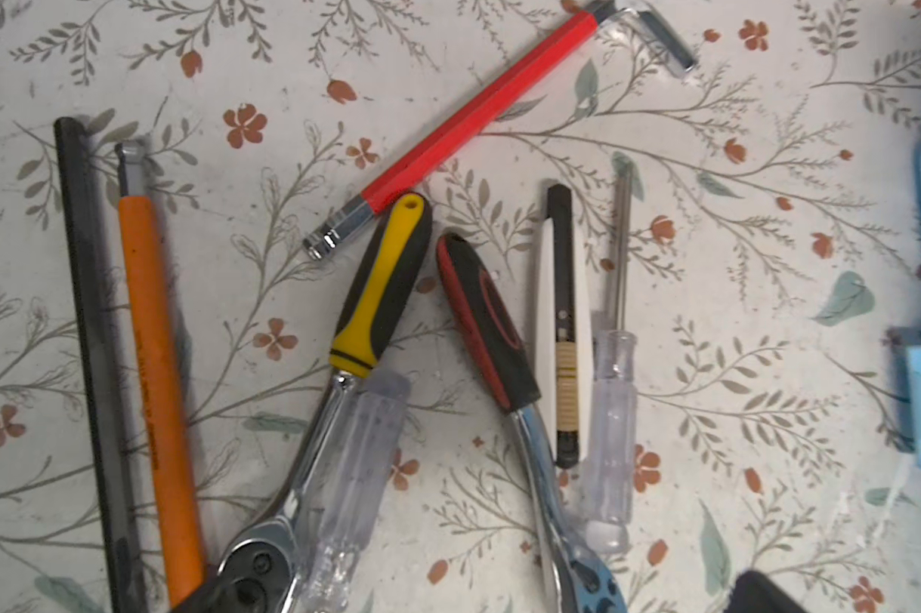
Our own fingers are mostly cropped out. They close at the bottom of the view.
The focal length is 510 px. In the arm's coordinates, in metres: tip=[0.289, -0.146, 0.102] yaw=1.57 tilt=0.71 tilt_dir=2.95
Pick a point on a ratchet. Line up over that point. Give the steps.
Ratchet: at (585, 599)
Spot straight below the gripper: (437, 526)
Offset right in the picture ≈ 0.046 m
Offset up in the picture ≈ -0.020 m
Picture right, in the arm's axes = (cos(yaw), sin(yaw)) = (cos(1.57), sin(1.57)) = (0.001, 1.000)
Picture up, in the arm's axes = (-sin(yaw), cos(yaw)) = (-1.000, 0.001)
Move = offset right * picture right + offset up * picture up = 0.046 * (0.001, 1.000) + (-0.020) * (-1.000, 0.001) = (0.020, 0.046) m
Target = tip + move = (0.289, -0.146) + (0.020, 0.046) = (0.309, -0.100) m
Distance to move = sqrt(0.020^2 + 0.046^2) = 0.050 m
Lined up before moving (within 0.02 m)? 0.050 >= 0.02, so no
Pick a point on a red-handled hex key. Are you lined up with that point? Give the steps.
Red-handled hex key: at (620, 7)
Spot straight below the gripper: (437, 526)
Offset right in the picture ≈ 0.077 m
Offset up in the picture ≈ 0.201 m
Picture right, in the arm's axes = (cos(yaw), sin(yaw)) = (cos(1.57), sin(1.57)) = (0.001, 1.000)
Picture up, in the arm's axes = (-sin(yaw), cos(yaw)) = (-1.000, 0.001)
Move = offset right * picture right + offset up * picture up = 0.077 * (0.001, 1.000) + 0.201 * (-1.000, 0.001) = (-0.201, 0.077) m
Target = tip + move = (0.289, -0.146) + (-0.201, 0.077) = (0.088, -0.069) m
Distance to move = sqrt((-0.201)^2 + 0.077^2) = 0.215 m
Lined up (within 0.02 m)? 0.215 >= 0.02, so no
